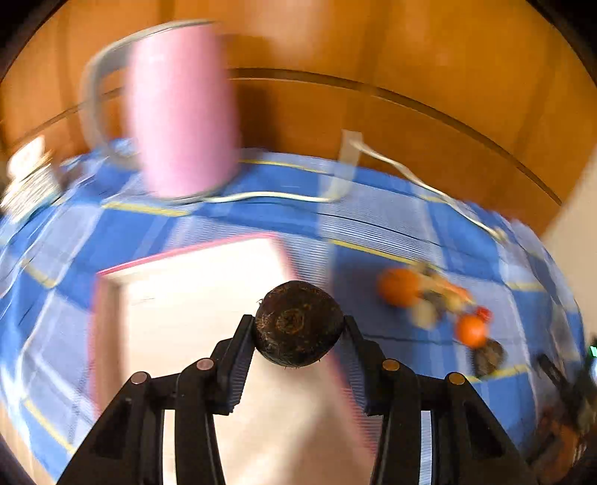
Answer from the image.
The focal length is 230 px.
Depth to the point at 235,140, please.
=> Maybe 0.291 metres.
Compare the depth of the point at 427,351 and the point at 290,155; which is closer to the camera?
=> the point at 427,351
What's the depth to the point at 299,269?
=> The point at 299,269 sits about 0.242 metres away.
